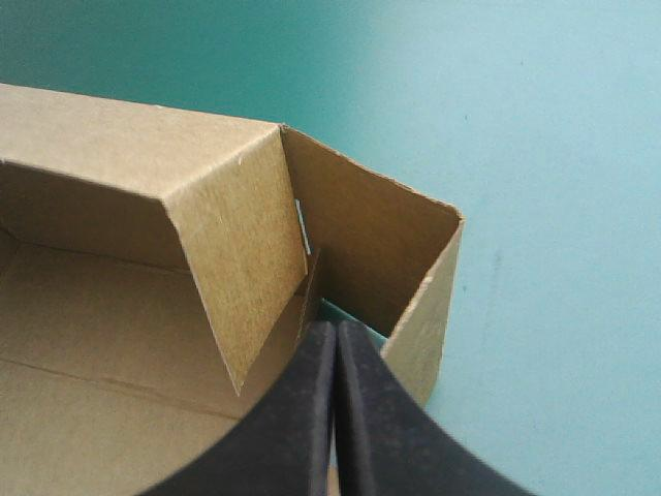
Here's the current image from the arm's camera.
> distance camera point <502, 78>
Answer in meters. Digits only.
0.492
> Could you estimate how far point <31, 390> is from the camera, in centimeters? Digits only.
35.0
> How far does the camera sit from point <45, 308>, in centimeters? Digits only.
38.2
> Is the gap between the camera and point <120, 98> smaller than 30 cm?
No.
